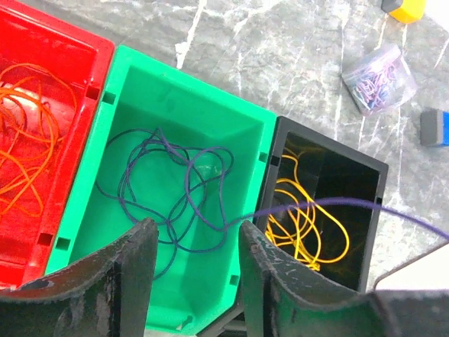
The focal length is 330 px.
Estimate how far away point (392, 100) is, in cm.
34.3
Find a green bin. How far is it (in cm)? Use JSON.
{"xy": [193, 99], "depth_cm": 22.8}
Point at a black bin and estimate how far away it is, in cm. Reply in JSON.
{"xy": [331, 148], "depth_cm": 26.2}
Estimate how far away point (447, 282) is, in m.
0.434
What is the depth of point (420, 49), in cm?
43.0
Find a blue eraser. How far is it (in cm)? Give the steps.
Pixel: (439, 127)
Endpoints: (440, 110), (440, 147)
Apparent span = 147 - 110 = 37 px
Actual span ≈ 4.7 cm
Depth = focal length × actual span / apparent span = 330 × 4.7 / 37 = 41.9 cm
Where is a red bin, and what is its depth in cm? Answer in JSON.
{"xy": [67, 53], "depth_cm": 20.9}
